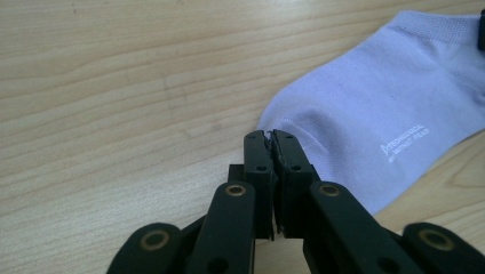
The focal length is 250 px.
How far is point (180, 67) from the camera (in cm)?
14.4
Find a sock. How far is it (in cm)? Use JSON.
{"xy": [381, 110], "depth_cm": 13.9}
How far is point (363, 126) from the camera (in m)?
0.125
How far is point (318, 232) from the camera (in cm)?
6.8
